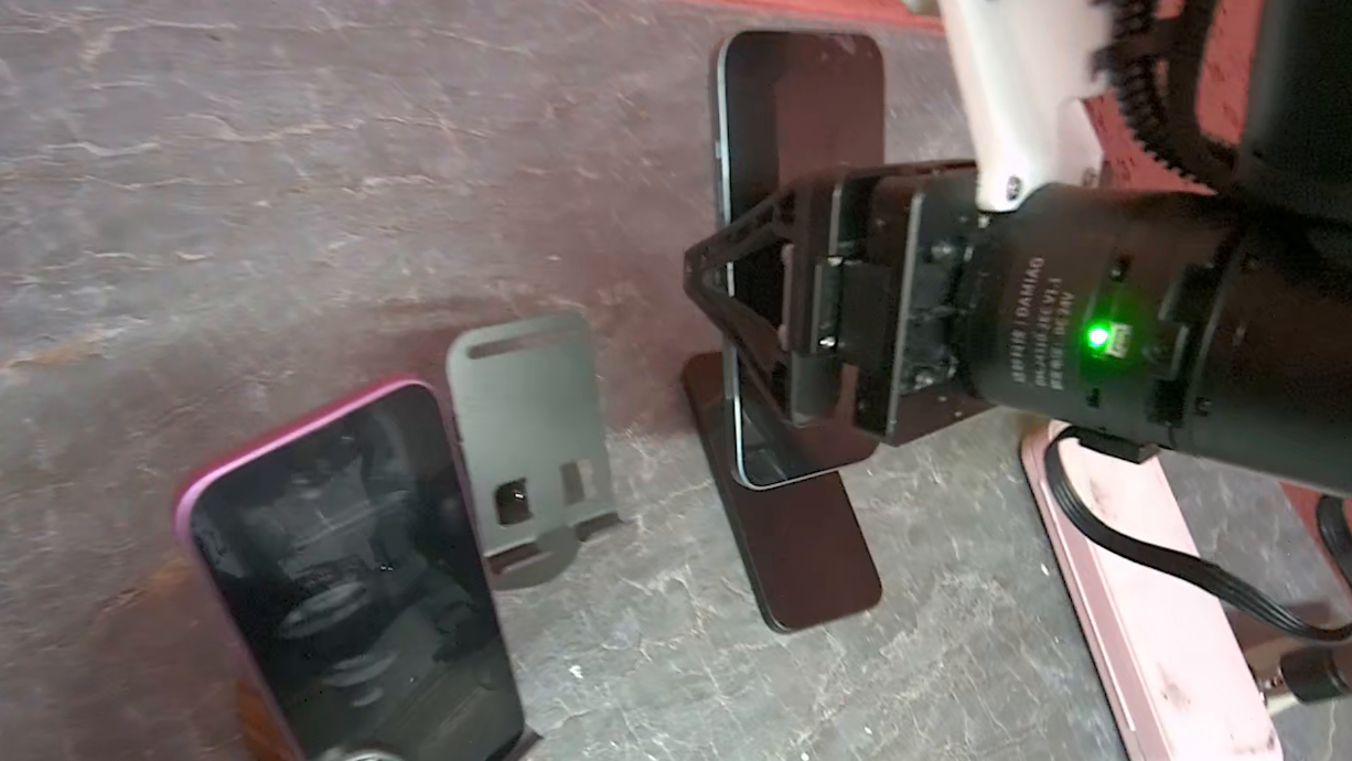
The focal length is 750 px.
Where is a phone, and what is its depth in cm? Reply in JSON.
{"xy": [329, 539], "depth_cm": 19.4}
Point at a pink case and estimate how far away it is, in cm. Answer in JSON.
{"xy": [1189, 705], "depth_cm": 39.4}
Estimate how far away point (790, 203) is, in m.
0.211
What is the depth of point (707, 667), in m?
0.342
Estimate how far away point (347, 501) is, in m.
0.195
